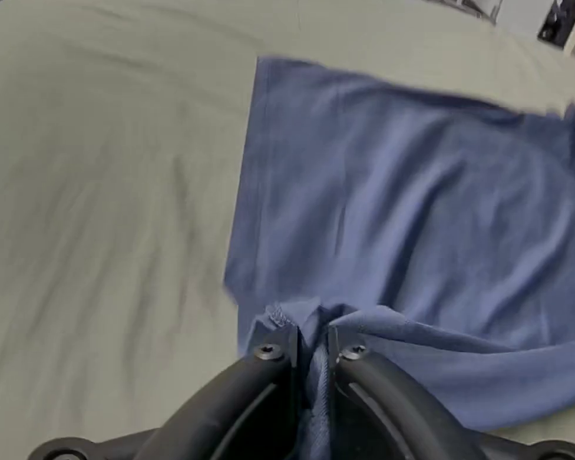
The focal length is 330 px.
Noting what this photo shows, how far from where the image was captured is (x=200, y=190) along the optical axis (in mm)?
262

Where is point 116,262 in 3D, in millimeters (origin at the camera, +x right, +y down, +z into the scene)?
(-119, 26, 217)

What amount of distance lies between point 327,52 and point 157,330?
430 millimetres

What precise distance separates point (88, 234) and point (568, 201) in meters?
0.490

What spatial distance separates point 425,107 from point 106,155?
36.1 centimetres

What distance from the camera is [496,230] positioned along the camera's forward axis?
269 mm

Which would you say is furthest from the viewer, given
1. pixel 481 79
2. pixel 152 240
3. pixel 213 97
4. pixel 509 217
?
pixel 481 79

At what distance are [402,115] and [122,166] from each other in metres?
0.296

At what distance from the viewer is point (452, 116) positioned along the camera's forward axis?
0.370 m

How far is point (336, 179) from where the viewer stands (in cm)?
28.1

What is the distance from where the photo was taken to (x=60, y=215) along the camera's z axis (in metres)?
0.229

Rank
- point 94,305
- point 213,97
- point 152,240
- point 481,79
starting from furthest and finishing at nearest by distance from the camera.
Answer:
point 481,79 → point 213,97 → point 152,240 → point 94,305

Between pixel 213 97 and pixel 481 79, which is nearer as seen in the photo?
pixel 213 97

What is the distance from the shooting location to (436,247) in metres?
0.251

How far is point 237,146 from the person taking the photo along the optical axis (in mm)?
297

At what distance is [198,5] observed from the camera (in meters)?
0.516

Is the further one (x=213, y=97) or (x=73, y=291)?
(x=213, y=97)

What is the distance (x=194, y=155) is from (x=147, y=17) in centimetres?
37.3

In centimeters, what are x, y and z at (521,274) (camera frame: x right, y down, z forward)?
(19.7, 4.4, 23.9)

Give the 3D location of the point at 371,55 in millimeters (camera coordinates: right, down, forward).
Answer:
(130, -272, 465)

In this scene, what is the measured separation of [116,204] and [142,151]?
0.062m

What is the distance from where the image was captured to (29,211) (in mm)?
226

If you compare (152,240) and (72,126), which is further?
(72,126)
